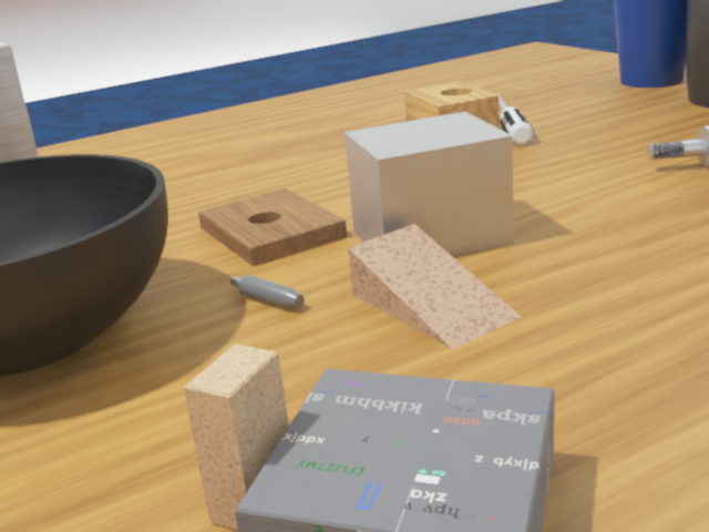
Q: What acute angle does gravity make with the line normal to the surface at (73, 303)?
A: 73°.
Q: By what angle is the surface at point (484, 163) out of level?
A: 90°.
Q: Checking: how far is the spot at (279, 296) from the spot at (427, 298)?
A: 79 mm.
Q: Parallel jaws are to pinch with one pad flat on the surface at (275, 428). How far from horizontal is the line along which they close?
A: 0°.
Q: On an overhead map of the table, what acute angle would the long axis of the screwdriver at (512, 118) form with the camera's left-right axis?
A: 90°.
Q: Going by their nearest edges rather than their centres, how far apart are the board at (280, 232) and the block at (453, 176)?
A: 6 mm.
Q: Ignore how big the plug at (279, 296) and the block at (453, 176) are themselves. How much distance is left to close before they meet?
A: 60 mm.
